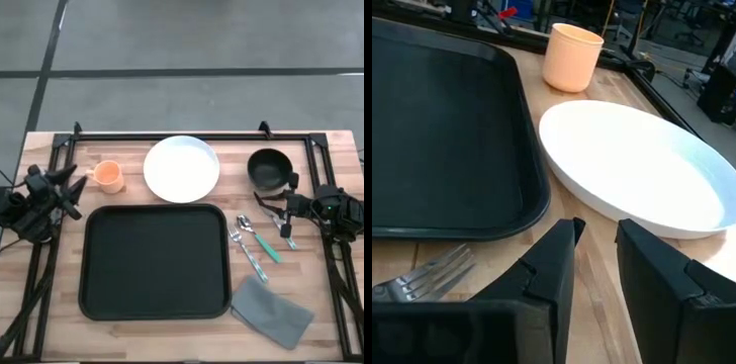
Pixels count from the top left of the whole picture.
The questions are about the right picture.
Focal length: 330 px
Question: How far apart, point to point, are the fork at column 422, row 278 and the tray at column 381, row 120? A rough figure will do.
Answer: The distance is about 0.22 m.

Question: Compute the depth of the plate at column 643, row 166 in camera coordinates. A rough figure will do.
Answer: It's roughly 0.43 m from the lens.

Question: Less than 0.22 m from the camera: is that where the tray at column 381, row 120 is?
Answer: no

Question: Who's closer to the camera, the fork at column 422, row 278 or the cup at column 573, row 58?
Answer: The nearer one is the fork.

